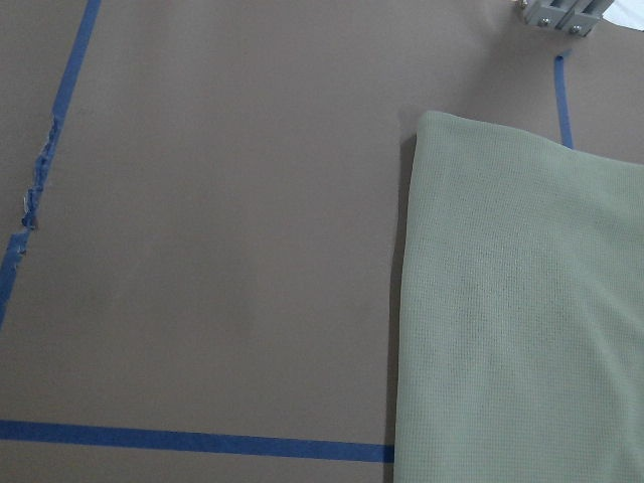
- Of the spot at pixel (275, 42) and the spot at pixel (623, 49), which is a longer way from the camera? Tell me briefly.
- The more distant is the spot at pixel (623, 49).
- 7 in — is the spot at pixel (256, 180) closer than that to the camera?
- Nope.
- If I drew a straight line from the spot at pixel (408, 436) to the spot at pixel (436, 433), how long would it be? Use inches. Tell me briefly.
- They're about 0.7 in apart.
